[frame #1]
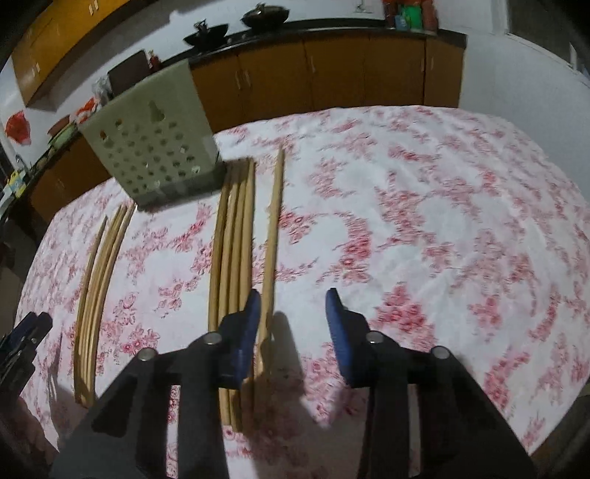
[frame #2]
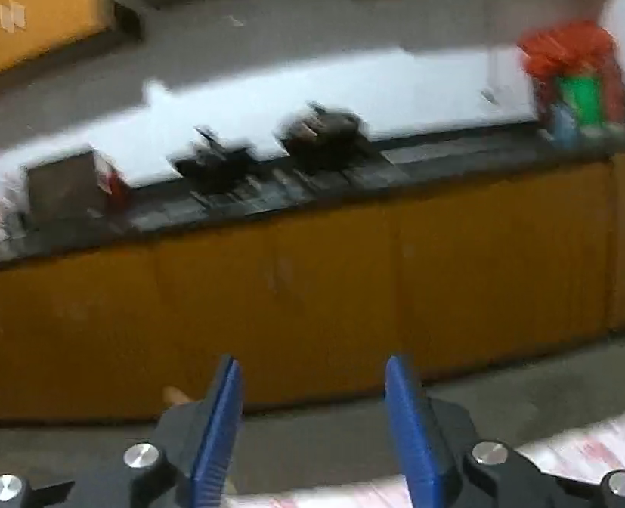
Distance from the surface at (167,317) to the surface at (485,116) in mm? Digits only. 1529
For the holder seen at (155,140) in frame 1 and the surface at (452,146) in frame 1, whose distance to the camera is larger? surface at (452,146) in frame 1
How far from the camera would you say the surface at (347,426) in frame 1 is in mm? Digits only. 95
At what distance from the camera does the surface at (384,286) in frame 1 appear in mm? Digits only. 144
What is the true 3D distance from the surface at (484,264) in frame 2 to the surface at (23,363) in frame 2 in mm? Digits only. 1767
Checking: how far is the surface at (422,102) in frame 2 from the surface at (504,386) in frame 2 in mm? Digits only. 1188
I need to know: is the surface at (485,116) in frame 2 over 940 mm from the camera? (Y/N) Y
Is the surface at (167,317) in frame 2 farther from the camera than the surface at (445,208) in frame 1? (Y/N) Y
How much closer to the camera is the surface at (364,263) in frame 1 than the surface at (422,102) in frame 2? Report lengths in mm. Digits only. 1704
